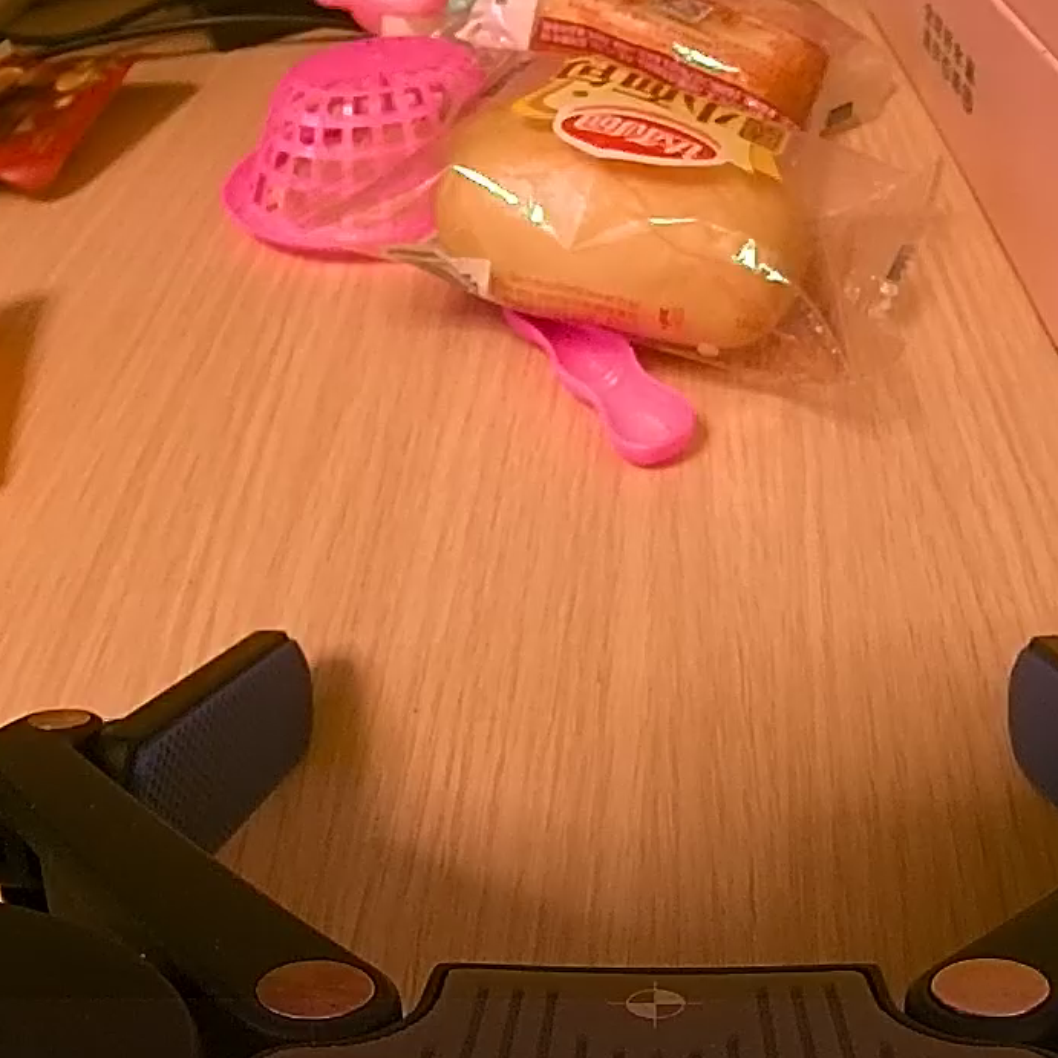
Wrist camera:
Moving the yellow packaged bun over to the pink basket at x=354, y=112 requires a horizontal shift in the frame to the left.
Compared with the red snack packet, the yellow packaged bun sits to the right in the photo.
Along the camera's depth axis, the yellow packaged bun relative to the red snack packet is closer.
